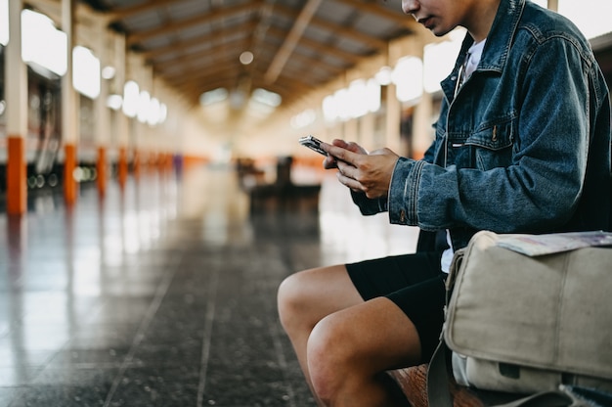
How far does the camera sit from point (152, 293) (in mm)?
3844

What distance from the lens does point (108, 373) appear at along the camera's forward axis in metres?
2.41

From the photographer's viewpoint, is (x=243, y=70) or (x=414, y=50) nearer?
(x=414, y=50)

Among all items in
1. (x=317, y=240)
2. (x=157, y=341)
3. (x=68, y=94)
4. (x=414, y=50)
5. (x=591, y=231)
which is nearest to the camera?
(x=591, y=231)

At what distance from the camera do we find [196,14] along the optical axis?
17.7 meters

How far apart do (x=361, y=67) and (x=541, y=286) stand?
22771mm

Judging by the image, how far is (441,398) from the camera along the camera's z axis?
1110 mm

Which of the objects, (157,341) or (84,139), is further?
(84,139)

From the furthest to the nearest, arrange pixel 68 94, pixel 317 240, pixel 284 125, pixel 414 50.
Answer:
1. pixel 284 125
2. pixel 414 50
3. pixel 68 94
4. pixel 317 240

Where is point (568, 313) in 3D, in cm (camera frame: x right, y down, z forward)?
(41, 17, 97)

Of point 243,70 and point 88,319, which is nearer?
point 88,319

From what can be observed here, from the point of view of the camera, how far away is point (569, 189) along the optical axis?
3.67 ft

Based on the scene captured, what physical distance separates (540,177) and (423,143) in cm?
1618

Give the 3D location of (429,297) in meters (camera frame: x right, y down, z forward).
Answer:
(0.25, 0.19, 1.26)

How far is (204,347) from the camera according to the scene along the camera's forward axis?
109 inches

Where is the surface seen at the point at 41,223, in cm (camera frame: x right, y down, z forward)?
(-323, 24, 764)

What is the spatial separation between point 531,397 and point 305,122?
38.1 m

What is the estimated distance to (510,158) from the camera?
48.8 inches

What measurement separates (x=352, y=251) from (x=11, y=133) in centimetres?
540

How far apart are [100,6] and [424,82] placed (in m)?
8.10

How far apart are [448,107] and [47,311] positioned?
2.62 meters

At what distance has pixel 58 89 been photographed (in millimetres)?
14820

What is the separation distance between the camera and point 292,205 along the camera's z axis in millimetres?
10078
